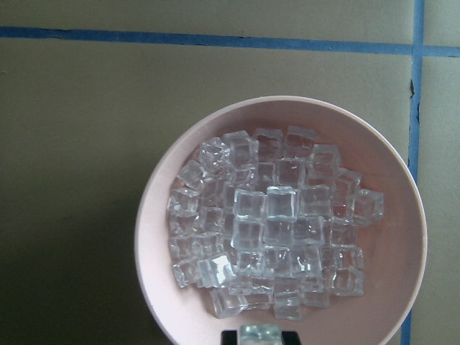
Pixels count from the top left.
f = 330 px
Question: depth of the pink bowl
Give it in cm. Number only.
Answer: 25.6

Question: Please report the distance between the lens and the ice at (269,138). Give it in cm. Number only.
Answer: 27.6

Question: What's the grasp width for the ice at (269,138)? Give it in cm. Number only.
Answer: 2.0

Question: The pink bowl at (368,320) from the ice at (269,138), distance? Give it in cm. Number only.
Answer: 16.2

